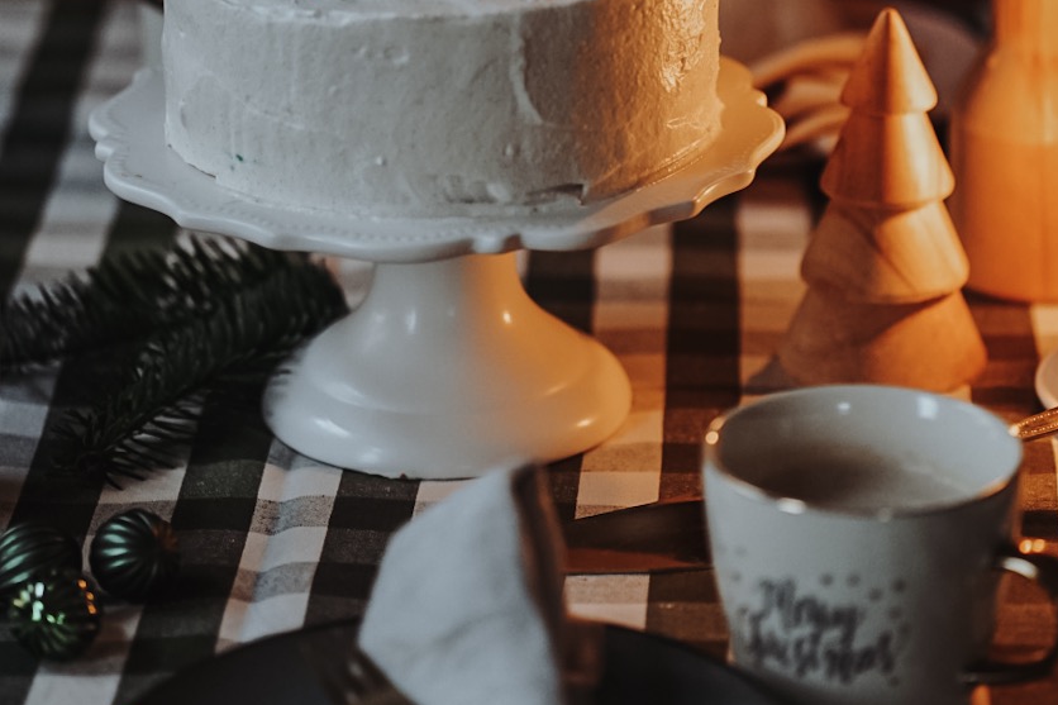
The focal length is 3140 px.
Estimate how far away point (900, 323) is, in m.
1.108
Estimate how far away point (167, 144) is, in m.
1.071
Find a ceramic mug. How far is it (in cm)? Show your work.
Position in the image: (873, 553)
Edges: (761, 398), (970, 694)
Size in pixels = sqrt((970 - 761)^2 + (694 - 398)^2) = 362 px
Physical size: about 10.2 cm
Depth = focal length * physical size / size in pixels = 3140 * 10.2 / 362 = 88.5 cm
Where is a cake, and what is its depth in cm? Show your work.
Position in the image: (438, 19)
Edges: (165, 29), (718, 9)
Size in pixels = sqrt((718 - 165)^2 + (29 - 9)^2) = 553 px
Physical size: about 17.9 cm
Depth = focal length * physical size / size in pixels = 3140 * 17.9 / 553 = 101.6 cm
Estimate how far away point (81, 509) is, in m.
1.032
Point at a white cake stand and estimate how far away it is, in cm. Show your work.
Position in the image: (438, 303)
Edges: (110, 184), (747, 184)
Size in pixels = 747 - 110 = 637 px
Physical size: about 21.7 cm
Depth = focal length * physical size / size in pixels = 3140 * 21.7 / 637 = 107.0 cm
